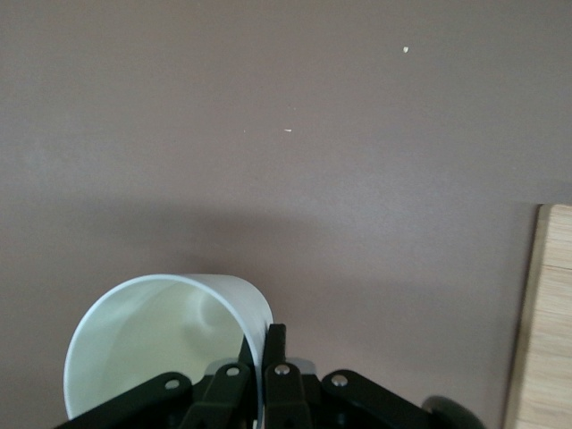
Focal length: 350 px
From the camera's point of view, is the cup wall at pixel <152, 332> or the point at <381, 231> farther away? The point at <381, 231>
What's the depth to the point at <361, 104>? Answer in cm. ~30.4 centimeters
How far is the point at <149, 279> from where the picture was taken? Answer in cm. ~14.4 centimeters
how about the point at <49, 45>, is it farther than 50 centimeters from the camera No
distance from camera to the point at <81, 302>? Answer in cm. ~31.6 centimeters
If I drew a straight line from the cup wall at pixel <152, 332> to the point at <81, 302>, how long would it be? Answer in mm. ~177 millimeters
